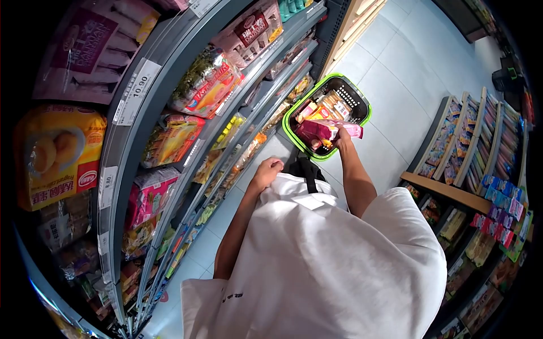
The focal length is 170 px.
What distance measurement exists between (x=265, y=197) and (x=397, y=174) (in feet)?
5.032

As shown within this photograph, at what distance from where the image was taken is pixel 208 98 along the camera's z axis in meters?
0.365

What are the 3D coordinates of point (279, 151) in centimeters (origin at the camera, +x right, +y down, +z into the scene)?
(3.3, -16.6, 145.5)

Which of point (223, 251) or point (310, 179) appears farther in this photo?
point (310, 179)

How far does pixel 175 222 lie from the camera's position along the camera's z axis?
86.0 centimetres

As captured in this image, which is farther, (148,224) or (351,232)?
(148,224)

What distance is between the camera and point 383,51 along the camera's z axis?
1.096m

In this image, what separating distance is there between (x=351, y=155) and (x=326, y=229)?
1.087ft

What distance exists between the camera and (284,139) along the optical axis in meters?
1.421

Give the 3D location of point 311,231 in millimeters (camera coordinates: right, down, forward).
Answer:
(59, 98, 269)

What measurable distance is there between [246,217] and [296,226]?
0.605 ft

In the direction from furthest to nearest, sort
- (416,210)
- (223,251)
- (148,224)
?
(148,224) > (223,251) > (416,210)

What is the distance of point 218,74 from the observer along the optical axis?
1.028 ft

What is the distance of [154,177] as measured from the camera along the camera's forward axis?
1.256ft

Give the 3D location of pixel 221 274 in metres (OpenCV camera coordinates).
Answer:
(-0.137, 0.259, 0.367)

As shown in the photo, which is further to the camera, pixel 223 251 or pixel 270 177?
pixel 270 177

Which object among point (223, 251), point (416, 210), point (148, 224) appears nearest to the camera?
point (416, 210)

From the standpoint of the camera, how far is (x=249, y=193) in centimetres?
45.1

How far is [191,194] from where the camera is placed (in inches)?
31.15

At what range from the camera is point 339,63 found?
1.248 m

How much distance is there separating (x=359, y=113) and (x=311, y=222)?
106.5 cm

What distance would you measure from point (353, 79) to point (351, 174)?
4.121 feet

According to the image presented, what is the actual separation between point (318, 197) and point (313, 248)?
0.591ft
